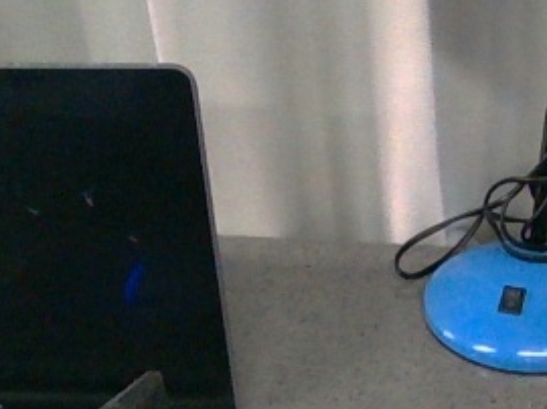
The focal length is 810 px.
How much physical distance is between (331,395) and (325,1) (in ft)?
0.92

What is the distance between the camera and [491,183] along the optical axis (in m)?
0.62

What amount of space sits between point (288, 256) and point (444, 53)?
200mm

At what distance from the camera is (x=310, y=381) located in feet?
1.67

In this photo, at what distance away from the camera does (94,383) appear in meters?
0.48

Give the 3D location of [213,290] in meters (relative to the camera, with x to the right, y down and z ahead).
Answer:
(-0.030, 0.045, 0.434)

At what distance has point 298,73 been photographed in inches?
24.20

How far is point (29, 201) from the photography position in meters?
0.43

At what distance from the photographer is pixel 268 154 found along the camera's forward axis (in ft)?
2.07

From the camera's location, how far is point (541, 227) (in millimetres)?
550

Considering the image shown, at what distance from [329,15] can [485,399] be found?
294mm

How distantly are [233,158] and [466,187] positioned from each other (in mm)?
180

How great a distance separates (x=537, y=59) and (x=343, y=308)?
226 mm

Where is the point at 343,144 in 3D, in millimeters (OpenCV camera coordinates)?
(56, -47, 644)

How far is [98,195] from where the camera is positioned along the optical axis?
1.389ft

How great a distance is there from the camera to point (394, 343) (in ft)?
1.74

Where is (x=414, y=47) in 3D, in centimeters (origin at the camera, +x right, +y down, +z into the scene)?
(9.6, -10.8, 54.6)
